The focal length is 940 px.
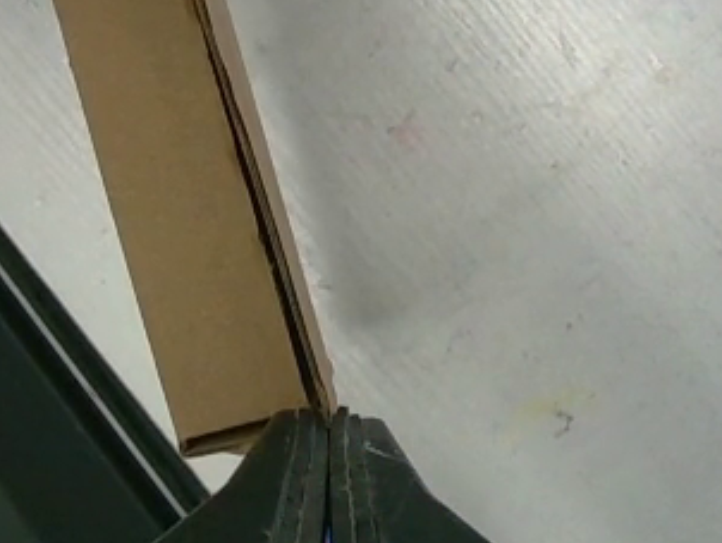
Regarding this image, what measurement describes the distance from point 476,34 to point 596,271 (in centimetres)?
8.0

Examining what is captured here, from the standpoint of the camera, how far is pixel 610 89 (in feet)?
0.92

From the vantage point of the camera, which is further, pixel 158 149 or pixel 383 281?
pixel 383 281

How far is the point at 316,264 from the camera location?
0.977 feet

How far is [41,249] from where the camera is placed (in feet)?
1.02

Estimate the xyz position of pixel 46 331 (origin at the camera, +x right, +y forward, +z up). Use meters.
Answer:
(-0.106, 0.314, -0.020)

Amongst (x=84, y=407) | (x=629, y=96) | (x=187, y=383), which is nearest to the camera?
(x=187, y=383)

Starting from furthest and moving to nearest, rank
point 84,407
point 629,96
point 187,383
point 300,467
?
point 84,407
point 629,96
point 187,383
point 300,467

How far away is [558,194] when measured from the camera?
28.4 centimetres

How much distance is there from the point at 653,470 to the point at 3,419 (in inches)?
8.38

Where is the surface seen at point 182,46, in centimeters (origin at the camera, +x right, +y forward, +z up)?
(-3.0, 15.9, 3.8)

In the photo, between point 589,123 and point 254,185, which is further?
point 589,123

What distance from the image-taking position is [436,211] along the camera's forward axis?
0.953 feet

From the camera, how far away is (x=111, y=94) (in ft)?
0.52

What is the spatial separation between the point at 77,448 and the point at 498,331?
146 millimetres

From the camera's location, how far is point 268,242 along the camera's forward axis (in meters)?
0.16

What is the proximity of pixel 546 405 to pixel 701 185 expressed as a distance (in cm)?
8.0

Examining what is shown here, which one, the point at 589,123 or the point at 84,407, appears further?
the point at 84,407

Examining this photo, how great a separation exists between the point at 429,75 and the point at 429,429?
0.11 metres

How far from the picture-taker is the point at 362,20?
0.29 m

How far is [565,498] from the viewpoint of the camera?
29.0 cm

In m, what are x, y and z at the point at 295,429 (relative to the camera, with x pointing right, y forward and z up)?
(-0.009, 0.129, -0.022)

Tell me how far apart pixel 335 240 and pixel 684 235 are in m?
0.10
